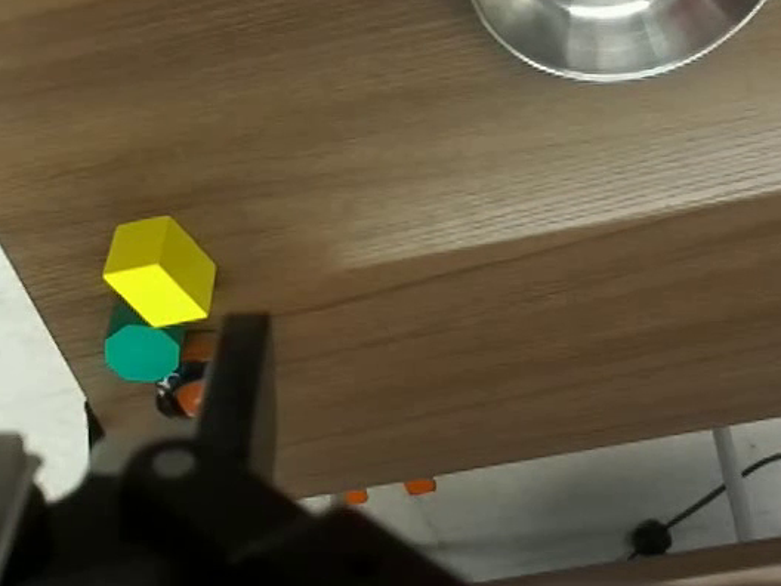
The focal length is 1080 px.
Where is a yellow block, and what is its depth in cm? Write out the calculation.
Pixel: (159, 271)
Endpoints: (116, 227), (204, 315)
Apparent size = √((204 - 116)² + (315 - 227)²) = 124 px
Real size ≈ 6.2 cm
Depth = focal length · real size / apparent size = 1080 · 6.2 / 124 = 54.0 cm
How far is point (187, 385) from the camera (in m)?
0.58
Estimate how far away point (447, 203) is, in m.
0.53
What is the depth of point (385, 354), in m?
0.59
